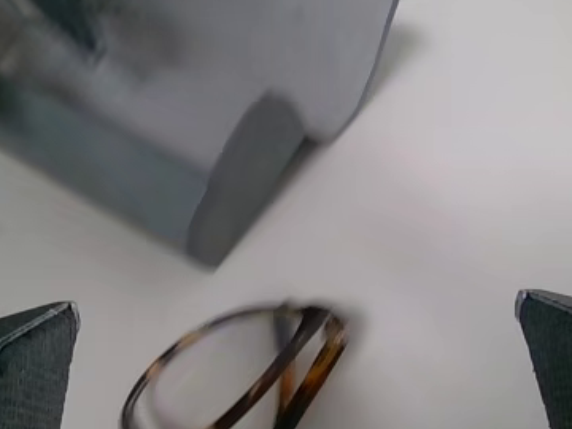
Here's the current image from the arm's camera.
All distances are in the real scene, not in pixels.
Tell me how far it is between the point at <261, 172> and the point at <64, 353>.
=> 115 millimetres.
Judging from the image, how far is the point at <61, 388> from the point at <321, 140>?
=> 151 millimetres.
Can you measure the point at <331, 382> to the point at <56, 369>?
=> 93 millimetres.
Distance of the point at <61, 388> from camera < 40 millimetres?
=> No.
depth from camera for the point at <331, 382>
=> 165 millimetres.
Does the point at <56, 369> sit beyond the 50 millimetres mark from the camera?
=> Yes.
